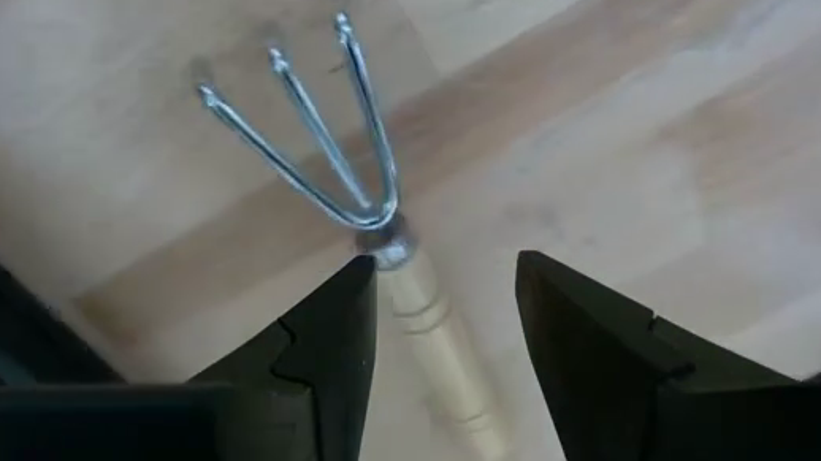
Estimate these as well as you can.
Question: Can you tell me the distance from the gripper's fingers to the round wooden handle at column 420, row 304 in centimetres? No need to be exact.
Answer: ~5 centimetres

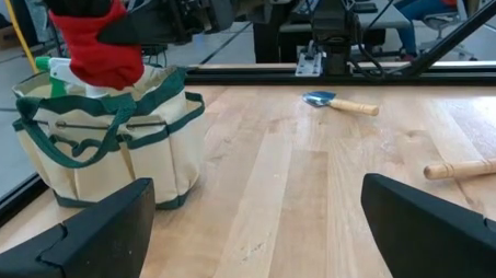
Question: Can you tell me the distance from the gripper's fingers to the bag at column 102, row 142 in centimetres? No need to be exact.
Answer: ~24 centimetres

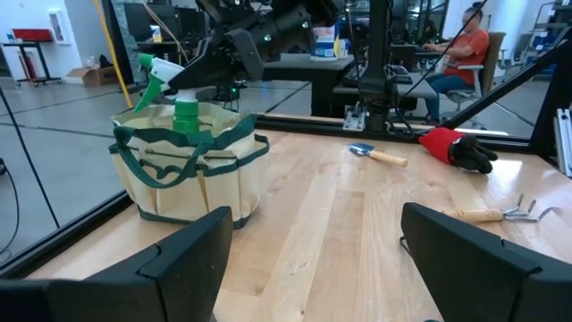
Question: Can you tell me the distance from the gripper's fingers to the round wooden handle at column 492, row 215 in centimetres? No need to be exact.
Answer: ~41 centimetres

